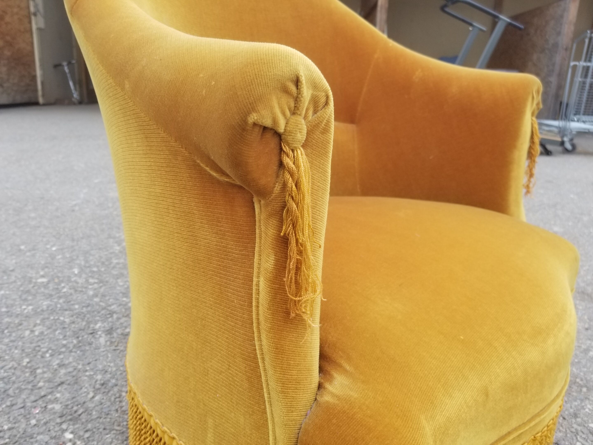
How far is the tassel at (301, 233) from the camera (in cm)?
32.8
